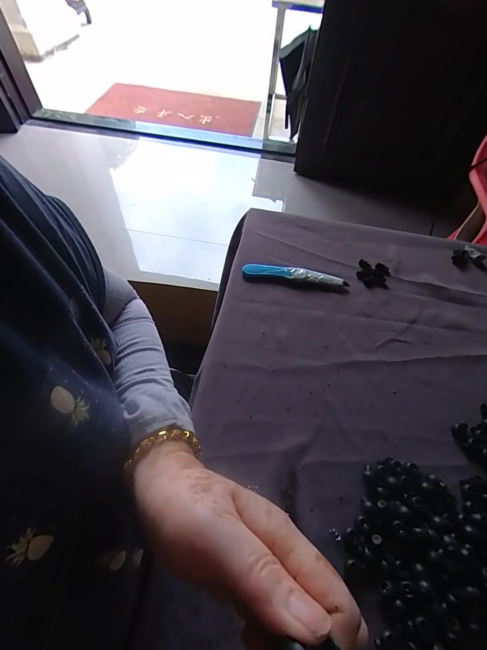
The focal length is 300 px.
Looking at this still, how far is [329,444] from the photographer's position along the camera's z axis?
1.128 feet

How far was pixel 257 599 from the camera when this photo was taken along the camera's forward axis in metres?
0.118

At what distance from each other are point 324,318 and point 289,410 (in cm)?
15.0

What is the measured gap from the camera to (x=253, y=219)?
562 mm

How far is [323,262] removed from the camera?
0.500 metres

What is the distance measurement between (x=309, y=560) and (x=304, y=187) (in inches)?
67.12

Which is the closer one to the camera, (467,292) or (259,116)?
(467,292)

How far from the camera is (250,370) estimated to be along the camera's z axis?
1.286ft

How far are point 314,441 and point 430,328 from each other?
24.8 cm

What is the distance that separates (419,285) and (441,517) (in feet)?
1.063

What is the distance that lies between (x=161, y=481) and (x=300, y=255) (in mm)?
426

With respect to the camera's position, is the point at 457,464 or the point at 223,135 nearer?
the point at 457,464

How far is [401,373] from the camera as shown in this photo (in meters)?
0.397

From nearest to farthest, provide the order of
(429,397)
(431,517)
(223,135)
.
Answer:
1. (431,517)
2. (429,397)
3. (223,135)

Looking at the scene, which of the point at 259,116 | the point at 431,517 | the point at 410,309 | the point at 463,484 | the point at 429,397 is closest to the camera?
the point at 431,517

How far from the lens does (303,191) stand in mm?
1614

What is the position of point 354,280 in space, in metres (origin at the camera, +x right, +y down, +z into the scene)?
(0.178, -0.072, 0.484)

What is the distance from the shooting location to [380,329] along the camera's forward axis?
1.423 feet

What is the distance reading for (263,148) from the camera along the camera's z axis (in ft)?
5.394

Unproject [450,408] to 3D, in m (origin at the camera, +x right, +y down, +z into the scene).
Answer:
(0.254, 0.103, 0.369)

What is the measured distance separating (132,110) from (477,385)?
2533 mm

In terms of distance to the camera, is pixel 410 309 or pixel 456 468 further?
pixel 410 309

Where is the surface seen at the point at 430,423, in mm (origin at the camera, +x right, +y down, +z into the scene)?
(223, 118, 359)
